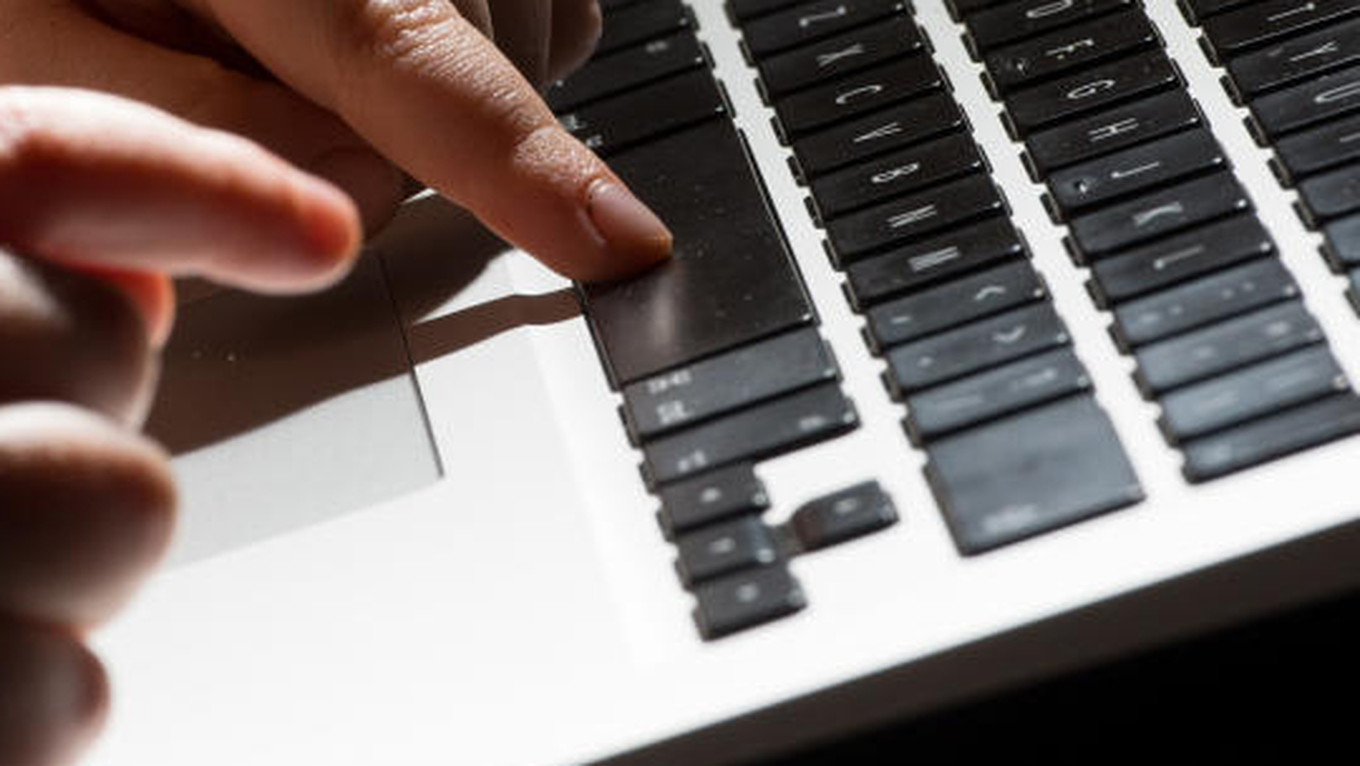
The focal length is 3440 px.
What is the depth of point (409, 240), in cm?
32.5
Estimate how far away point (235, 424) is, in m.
0.308
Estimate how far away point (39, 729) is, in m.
0.256
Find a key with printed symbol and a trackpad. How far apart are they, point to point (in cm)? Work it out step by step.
Key with printed symbol: pixel (975, 346), depth: about 28.6 cm
Trackpad: pixel (288, 411), depth: about 30.8 cm
Offset across the image: about 5.9 cm
Depth offset = 30.8 - 28.6 = 2.2 cm
Straight-line distance = sqrt(offset across the image^2 + depth offset^2) = sqrt(5.9^2 + 2.2^2) = 6.3 cm
